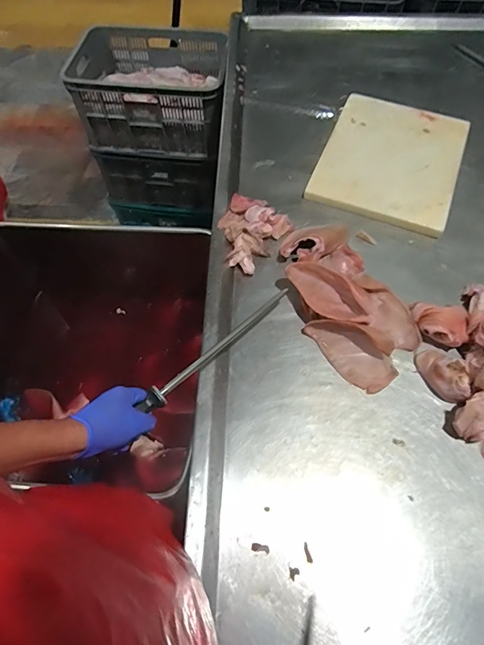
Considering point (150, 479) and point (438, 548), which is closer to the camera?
point (438, 548)

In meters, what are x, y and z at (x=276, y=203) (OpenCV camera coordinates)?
(0.075, -0.261, 0.888)

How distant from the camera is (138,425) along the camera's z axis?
21.80 inches

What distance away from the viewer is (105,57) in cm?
144.3

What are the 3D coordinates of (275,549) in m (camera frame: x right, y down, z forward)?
(0.049, 0.333, 0.597)

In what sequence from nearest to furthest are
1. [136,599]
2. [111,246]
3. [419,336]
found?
[136,599]
[419,336]
[111,246]

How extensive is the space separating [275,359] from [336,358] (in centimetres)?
10.9

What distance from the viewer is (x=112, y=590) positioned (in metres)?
0.249

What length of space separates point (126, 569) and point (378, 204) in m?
0.812

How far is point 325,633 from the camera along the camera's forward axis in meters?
0.549

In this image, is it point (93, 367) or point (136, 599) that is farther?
point (93, 367)

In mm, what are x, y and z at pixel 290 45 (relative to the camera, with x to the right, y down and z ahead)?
(138, -785, 1151)

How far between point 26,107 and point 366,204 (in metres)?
2.320

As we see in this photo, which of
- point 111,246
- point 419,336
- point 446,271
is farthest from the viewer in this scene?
point 111,246

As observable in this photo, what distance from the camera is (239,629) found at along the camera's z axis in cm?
55.2

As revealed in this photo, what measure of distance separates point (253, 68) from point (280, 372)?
0.856 metres

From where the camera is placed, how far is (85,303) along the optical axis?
1.420m

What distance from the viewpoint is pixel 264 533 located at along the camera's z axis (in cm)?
60.8

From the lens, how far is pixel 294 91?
1.088 m

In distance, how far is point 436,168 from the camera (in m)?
0.901

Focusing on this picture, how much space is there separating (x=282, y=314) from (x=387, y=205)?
0.344 meters

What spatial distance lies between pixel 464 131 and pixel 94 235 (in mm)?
1096

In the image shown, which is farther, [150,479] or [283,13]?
[283,13]
